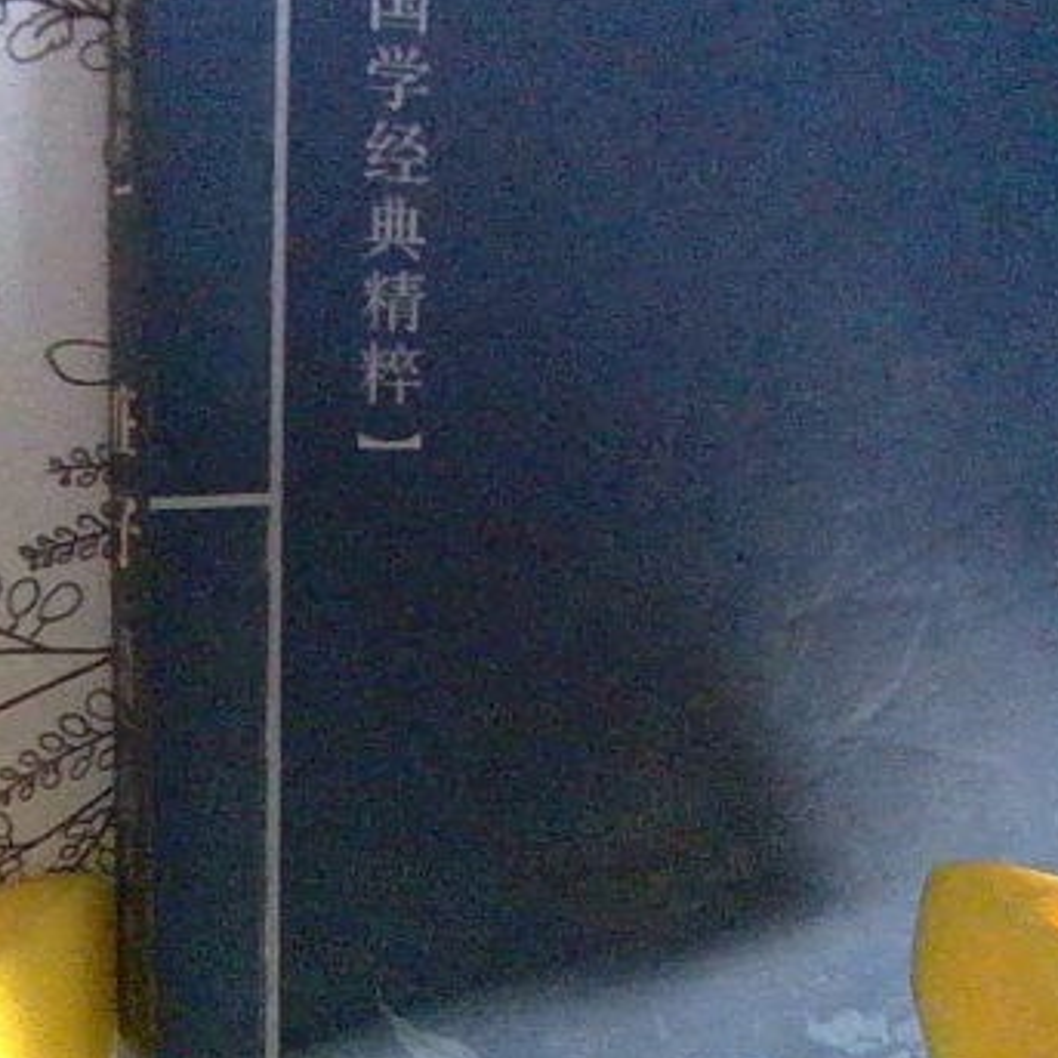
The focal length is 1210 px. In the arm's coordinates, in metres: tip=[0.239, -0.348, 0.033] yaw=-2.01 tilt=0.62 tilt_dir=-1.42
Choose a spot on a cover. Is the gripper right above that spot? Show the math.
Cover: pixel (732, 359)
Going straight down, the gripper lands at: (501, 906)
Gap right in the image ≈ 0.018 m
Gap up in the image ≈ 0.043 m
Image right, in the arm's axes = (cos(yaw), sin(yaw)) = (cos(-2.01), sin(-2.01)) = (-0.425, -0.905)
Image up, in the arm's axes = (-sin(yaw), cos(yaw)) = (0.905, -0.425)
Move = gap right × image right + gap up × image up = 0.018 × (-0.425, -0.905) + 0.043 × (0.905, -0.425) = (0.031, -0.035) m
New position = tip + move = (0.239, -0.348) + (0.031, -0.035) = (0.270, -0.383) m
Length of the move = √(0.031² + (-0.035)²) = 0.047 m
Lined up (within 0.02 m)? 0.047 ≥ 0.02, so no
